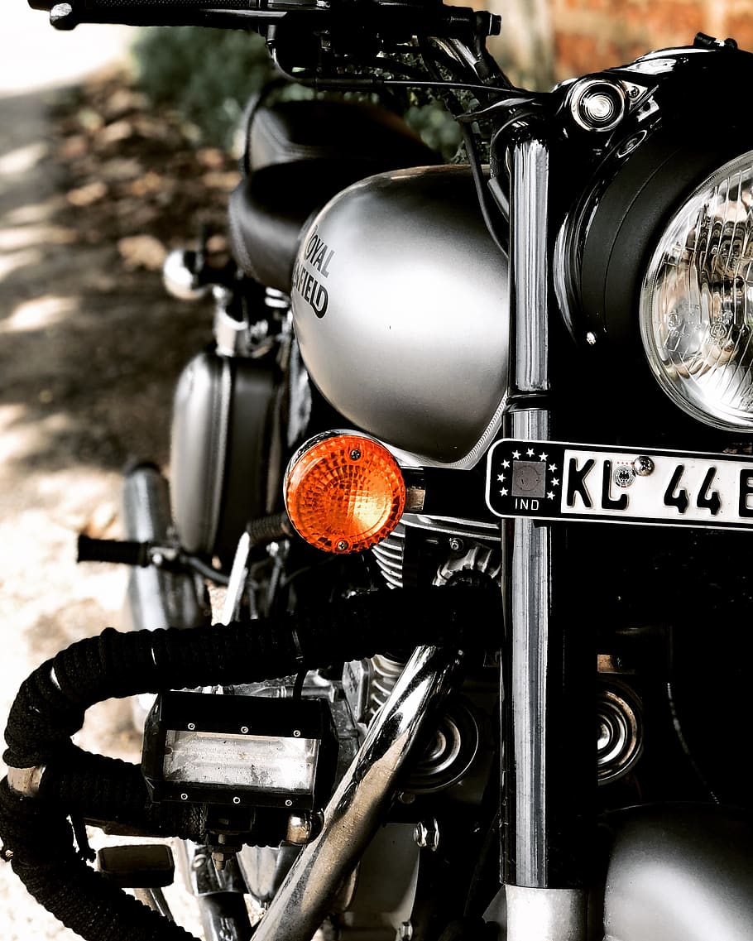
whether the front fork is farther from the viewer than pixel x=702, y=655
nope
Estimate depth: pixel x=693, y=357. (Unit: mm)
1072 mm
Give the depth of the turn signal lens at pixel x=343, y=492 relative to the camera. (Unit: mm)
1126 mm
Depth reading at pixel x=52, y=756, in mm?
1159 mm
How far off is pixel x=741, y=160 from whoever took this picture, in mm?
1027 mm
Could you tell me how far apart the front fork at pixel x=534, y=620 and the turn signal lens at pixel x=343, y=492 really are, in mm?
161 mm
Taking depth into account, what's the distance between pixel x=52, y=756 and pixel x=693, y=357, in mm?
522 mm
